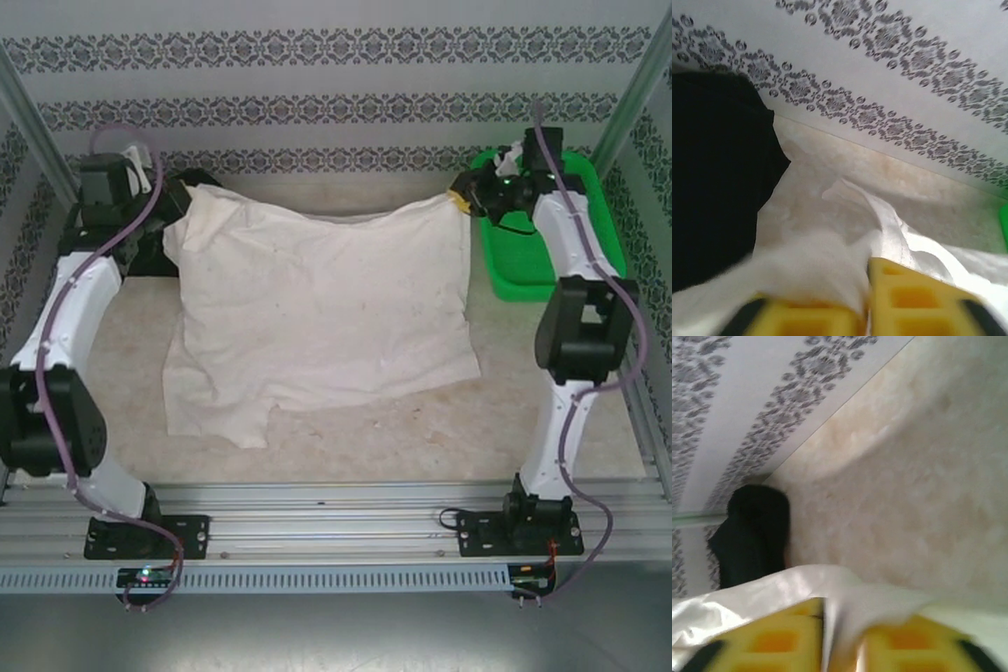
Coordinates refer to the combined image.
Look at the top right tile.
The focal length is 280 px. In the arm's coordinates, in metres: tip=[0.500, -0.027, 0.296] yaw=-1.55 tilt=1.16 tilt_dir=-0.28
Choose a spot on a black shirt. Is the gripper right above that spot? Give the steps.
Black shirt: at (699, 182)
Going straight down, the gripper lands at: (710, 329)
Offset right in the image: about -0.060 m
Offset up in the image: about 0.120 m
Image right, in the arm's axes = (cos(yaw), sin(yaw)) = (cos(-1.55), sin(-1.55)) = (0.021, -1.000)
Image up, in the arm's axes = (-sin(yaw), cos(yaw)) = (1.000, 0.021)
Move = offset right * image right + offset up * image up = -0.060 * (0.021, -1.000) + 0.120 * (1.000, 0.021) = (0.119, 0.063) m
Goal = tip + move = (0.500, -0.027) + (0.119, 0.063) = (0.619, 0.036) m
Length of the move = sqrt(0.119^2 + 0.063^2) = 0.135 m
Lined up (within 0.02 m)? 0.135 >= 0.02, so no
